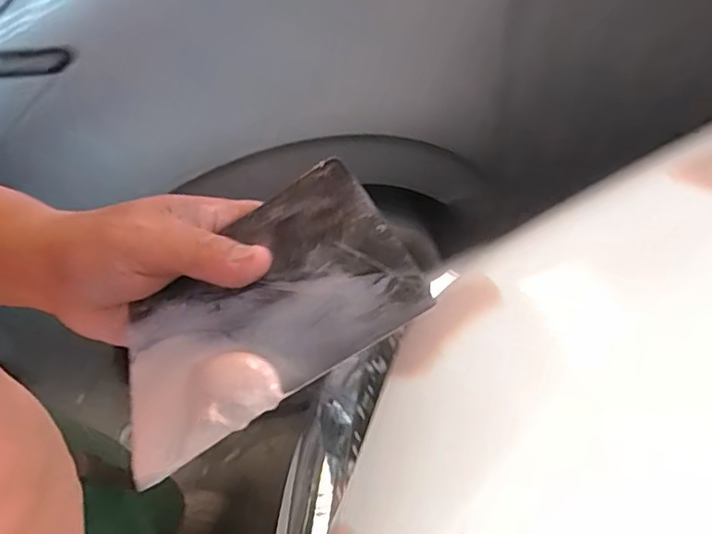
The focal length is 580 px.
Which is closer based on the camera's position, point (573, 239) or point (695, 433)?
point (695, 433)

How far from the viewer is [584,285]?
0.573 metres

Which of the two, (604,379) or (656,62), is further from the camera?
(656,62)

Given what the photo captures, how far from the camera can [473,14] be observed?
119.1cm

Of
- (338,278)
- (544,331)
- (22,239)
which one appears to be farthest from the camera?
(544,331)

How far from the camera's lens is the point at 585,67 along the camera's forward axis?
1.312 meters

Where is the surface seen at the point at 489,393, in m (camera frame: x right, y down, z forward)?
(0.134, 0.126, 0.575)

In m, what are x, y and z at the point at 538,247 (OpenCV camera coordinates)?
(0.199, -0.021, 0.625)

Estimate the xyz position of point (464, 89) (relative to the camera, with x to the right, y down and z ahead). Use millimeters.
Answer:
(254, -414, 1341)

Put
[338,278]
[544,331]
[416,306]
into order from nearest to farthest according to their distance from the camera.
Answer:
[416,306]
[338,278]
[544,331]

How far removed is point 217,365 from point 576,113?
138.7 cm

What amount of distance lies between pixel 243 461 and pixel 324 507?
845mm

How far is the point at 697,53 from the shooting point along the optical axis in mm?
1228

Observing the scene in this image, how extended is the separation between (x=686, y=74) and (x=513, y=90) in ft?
1.208

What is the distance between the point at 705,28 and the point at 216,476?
1521mm

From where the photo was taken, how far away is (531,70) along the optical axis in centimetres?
129.9

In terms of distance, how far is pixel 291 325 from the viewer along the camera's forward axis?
0.235m

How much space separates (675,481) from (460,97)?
104.8cm

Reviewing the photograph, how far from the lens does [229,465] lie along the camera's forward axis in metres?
1.482

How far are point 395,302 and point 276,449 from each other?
1383 millimetres

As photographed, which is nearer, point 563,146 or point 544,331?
point 544,331

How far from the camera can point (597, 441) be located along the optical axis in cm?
52.7

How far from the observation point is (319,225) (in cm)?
25.3
